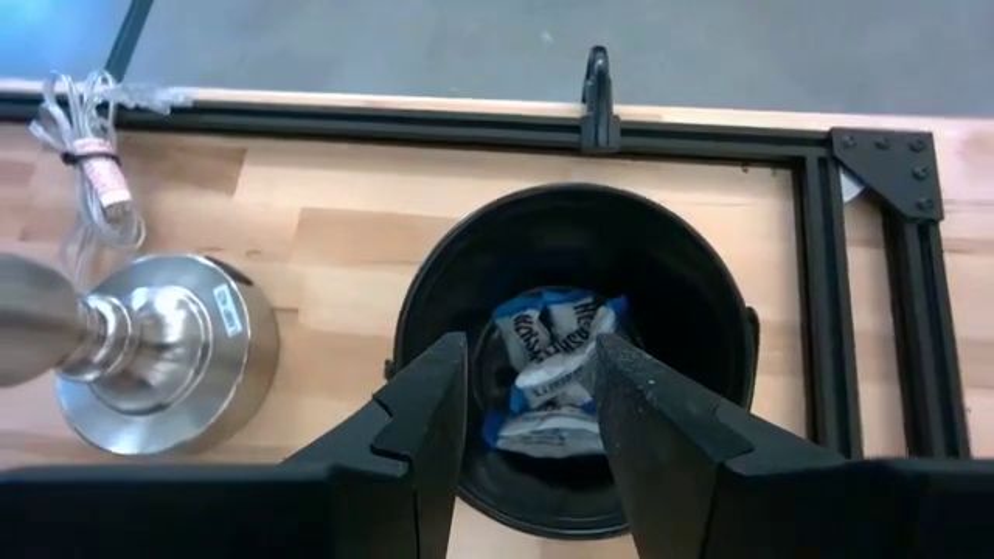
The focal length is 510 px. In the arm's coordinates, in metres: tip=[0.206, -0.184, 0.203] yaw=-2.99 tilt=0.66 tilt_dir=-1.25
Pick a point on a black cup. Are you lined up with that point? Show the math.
Black cup: at (583, 350)
Going straight down, the gripper lands at: (555, 400)
Gap right in the image ≈ 0.016 m
Gap up in the image ≈ 0.026 m
Image right, in the arm's axes = (cos(yaw), sin(yaw)) = (cos(-2.99), sin(-2.99)) = (-0.989, -0.151)
Image up, in the arm's axes = (-sin(yaw), cos(yaw)) = (0.151, -0.989)
Move = gap right × image right + gap up × image up = 0.016 × (-0.989, -0.151) + 0.026 × (0.151, -0.989) = (-0.012, -0.028) m
Goal = tip + move = (0.206, -0.184) + (-0.012, -0.028) = (0.194, -0.212) m
Length of the move = √((-0.012)² + (-0.028)²) = 0.030 m
Lined up (within 0.02 m)? 0.030 ≥ 0.02, so no
